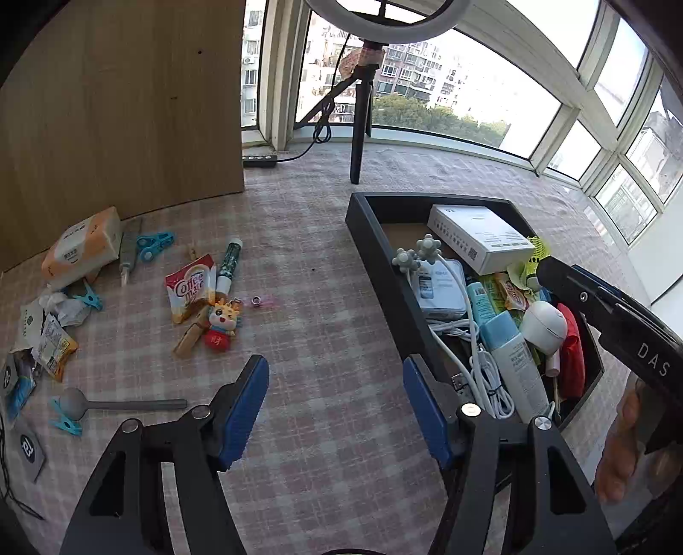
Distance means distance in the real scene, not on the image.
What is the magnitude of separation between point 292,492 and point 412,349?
0.541ft

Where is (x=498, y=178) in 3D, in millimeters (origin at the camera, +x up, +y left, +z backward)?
(282, -409, -535)

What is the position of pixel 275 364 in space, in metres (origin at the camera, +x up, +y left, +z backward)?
(-0.067, 0.055, -0.225)

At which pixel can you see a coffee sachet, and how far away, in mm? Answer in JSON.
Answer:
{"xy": [190, 288], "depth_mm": 235}

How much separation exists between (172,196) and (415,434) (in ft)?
1.329

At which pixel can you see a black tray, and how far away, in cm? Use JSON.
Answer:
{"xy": [372, 252], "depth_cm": 27.5}

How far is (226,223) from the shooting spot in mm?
300

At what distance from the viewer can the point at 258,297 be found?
0.251m

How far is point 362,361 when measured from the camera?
9.43 inches

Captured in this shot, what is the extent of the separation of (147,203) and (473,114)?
72.9cm

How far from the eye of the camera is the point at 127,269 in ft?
0.752

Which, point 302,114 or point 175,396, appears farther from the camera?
point 302,114

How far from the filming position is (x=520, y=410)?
19.0 cm

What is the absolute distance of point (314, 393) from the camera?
0.217 m

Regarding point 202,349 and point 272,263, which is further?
point 272,263

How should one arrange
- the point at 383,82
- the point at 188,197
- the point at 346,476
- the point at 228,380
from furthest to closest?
1. the point at 383,82
2. the point at 188,197
3. the point at 228,380
4. the point at 346,476

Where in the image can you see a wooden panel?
(128,107)

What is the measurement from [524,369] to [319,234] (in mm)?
275

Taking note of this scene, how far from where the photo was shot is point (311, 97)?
384mm

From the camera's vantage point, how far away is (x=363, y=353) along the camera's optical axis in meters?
0.243

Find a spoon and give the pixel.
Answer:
(115, 404)

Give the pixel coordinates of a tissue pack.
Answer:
(81, 248)
